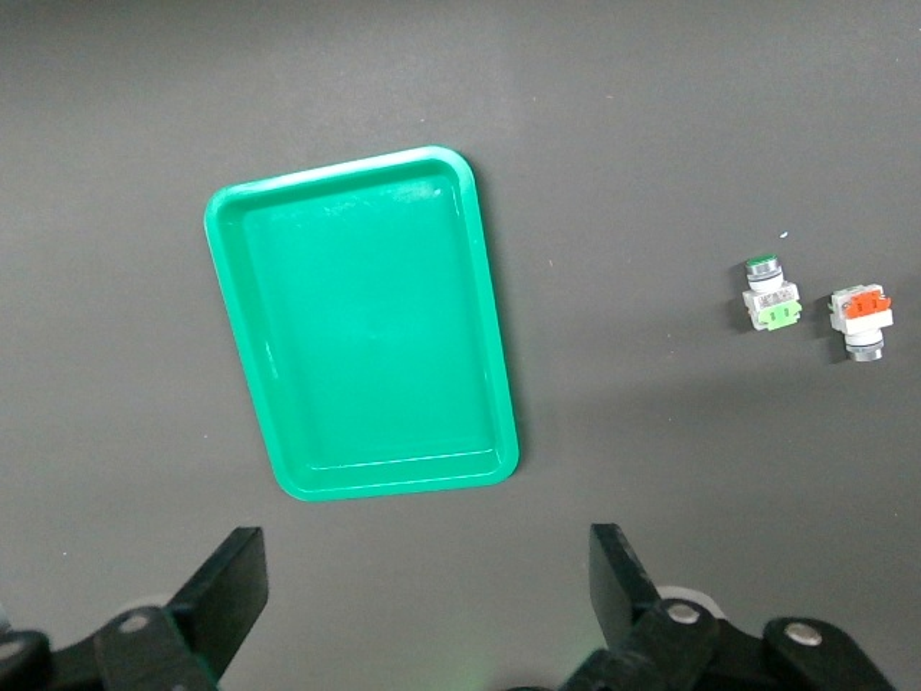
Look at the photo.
Compared with 0.1 m, is the tray at pixel <367, 331> narrower? Answer yes or no.
Answer:
no
Tell me whether the tray at pixel <367, 331> is left or right of the green button in the image.
Answer:
left
